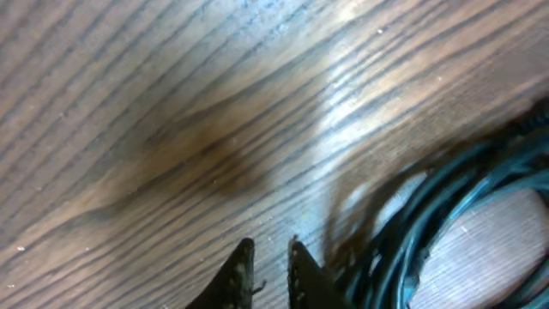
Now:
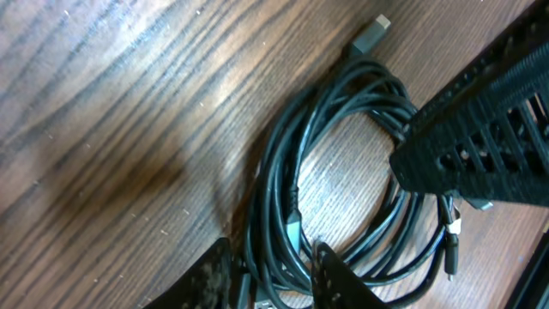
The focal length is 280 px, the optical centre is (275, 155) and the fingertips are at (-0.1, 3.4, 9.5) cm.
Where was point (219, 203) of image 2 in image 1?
[330, 230]
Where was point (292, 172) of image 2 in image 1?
[429, 236]
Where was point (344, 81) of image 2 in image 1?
[534, 153]
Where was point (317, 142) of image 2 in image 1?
[468, 211]
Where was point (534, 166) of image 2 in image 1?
out of view
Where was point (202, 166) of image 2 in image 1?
[328, 190]
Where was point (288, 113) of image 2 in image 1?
[449, 170]
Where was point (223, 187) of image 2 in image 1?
[340, 217]
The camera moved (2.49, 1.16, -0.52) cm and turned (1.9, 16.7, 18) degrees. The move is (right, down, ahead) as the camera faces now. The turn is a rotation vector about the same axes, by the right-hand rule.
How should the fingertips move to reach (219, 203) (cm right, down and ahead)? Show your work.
Match in image 1: (330, 230)
Lens distortion: small
Without the rotation = (330, 230) rotated by (-1.9, -16.7, -18) degrees = (271, 230)
Parallax in x = 271 − 219 = 52 px
Pixels from centre = 271 − 275 = -4 px
Depth = (focal length × move right − pixels from centre × move ahead) / parallax = (280 × 2.49 − (-4) × (-0.52)) / 52 = (697.2 − 2.08) / 52 = 695.12 / 52 = 13.4 cm
Right of the camera = (x − centre x) × depth / focal length = (219 − 275) × 13.4 / 280 = -2.7 cm
Down from the camera = (y − centre y) × depth / focal length = (203 − 155) × 13.4 / 280 = 2.3 cm
Offset = (right, down, depth) − fingertips = (-2.7, 2.3, 13.4) − (-0.1, 3.4, 9.5) = (-2.6, -1.1, 3.9) cm
Between the fingers? no
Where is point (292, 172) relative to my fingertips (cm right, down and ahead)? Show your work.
Match in image 1: (429, 236)
Lens distortion: small
Without the rotation = (429, 236) rotated by (-1.9, -16.7, -18) degrees = (353, 202)
Parallax in x = 353 − 292 = 61 px
Pixels from centre = 353 − 275 = 78 px
Depth = (focal length × move right − pixels from centre × move ahead) / parallax = (280 × 2.49 − 78 × (-0.52)) / 61 = (697.2 − (-40.56)) / 61 = 737.76 / 61 = 12.1 cm
Right of the camera = (x − centre x) × depth / focal length = (292 − 275) × 12.1 / 280 = 0.7 cm
Down from the camera = (y − centre y) × depth / focal length = (172 − 155) × 12.1 / 280 = 0.7 cm
Offset = (right, down, depth) − fingertips = (0.7, 0.7, 12.1) − (-0.1, 3.4, 9.5) = (0.8, -2.7, 2.6) cm
Between the fingers? no
